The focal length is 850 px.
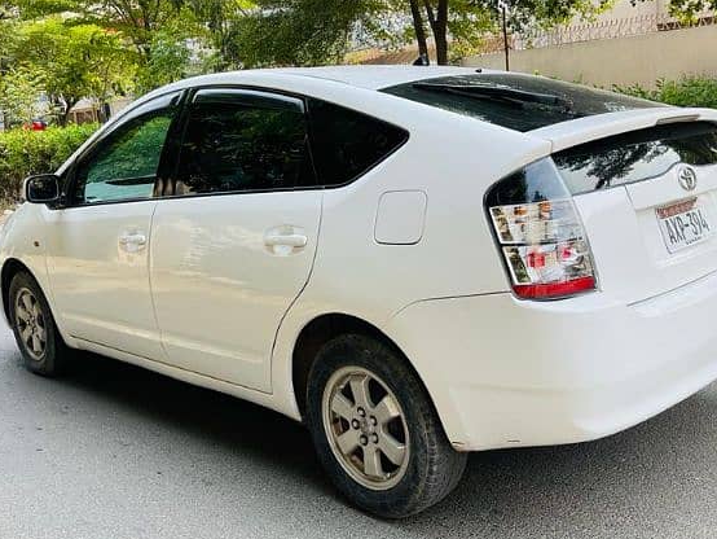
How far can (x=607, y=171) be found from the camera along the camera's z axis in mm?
2801

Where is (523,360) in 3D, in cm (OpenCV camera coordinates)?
(51, 28, 261)

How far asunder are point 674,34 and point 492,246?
20155mm

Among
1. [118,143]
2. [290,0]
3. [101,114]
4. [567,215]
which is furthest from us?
[101,114]

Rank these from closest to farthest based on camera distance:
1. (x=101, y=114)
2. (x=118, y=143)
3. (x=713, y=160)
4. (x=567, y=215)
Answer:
(x=567, y=215)
(x=713, y=160)
(x=118, y=143)
(x=101, y=114)

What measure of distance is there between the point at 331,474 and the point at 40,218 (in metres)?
2.48

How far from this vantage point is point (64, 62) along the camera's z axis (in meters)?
27.5

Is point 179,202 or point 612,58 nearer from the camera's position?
point 179,202

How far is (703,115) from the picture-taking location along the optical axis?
3.33 m

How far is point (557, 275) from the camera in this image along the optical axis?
103 inches

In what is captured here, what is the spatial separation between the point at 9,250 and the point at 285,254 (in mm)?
2599

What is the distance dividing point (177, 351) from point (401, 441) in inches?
51.9

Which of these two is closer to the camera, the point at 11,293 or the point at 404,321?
the point at 404,321

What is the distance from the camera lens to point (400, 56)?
2716 centimetres

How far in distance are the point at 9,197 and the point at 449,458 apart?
14997 mm

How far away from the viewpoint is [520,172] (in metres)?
2.66

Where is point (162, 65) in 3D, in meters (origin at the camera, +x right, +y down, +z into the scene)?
(-3.94, -4.11, 17.25)

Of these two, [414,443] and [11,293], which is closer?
[414,443]

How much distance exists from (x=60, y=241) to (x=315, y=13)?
13.2 meters

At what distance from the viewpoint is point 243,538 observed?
313cm

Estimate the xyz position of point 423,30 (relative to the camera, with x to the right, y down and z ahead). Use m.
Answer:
(1.40, -5.10, 17.98)

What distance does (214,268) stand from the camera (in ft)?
11.6

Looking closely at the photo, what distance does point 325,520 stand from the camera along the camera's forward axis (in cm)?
322
